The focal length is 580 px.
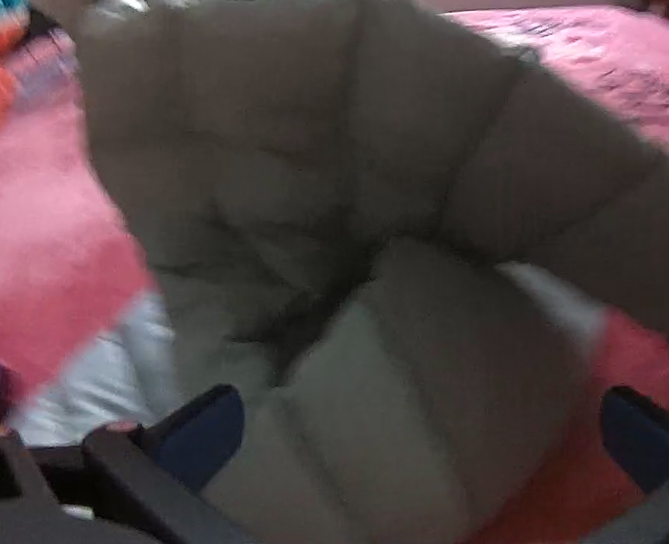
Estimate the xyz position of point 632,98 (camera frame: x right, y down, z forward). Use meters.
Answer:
(0.320, -0.190, 0.550)

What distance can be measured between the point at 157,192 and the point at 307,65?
0.068 metres

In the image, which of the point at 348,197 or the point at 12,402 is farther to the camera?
the point at 12,402

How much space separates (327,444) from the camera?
0.184m

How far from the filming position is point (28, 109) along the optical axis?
102.6 cm

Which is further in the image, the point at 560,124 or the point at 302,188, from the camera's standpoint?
the point at 302,188

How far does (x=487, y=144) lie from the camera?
176 mm

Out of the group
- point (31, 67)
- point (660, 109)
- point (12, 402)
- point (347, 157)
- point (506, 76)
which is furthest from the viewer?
point (31, 67)

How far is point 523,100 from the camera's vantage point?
16.3 centimetres

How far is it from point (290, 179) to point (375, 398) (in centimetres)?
8.0

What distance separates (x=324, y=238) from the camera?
224mm

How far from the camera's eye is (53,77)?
1.322m

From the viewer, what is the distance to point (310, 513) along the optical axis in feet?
0.581

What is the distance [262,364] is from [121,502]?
5.30 inches

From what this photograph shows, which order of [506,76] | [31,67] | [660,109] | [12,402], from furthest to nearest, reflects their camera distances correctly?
[31,67], [660,109], [12,402], [506,76]

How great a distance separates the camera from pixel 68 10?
6.719ft

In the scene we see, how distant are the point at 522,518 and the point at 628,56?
0.728 meters

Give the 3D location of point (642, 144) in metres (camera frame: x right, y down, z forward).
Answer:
(0.093, -0.039, 0.156)

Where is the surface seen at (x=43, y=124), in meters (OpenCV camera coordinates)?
(-0.499, -0.238, 0.867)

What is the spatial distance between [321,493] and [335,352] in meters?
0.047

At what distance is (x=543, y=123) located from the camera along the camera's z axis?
0.538ft

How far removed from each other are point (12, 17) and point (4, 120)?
0.660 ft
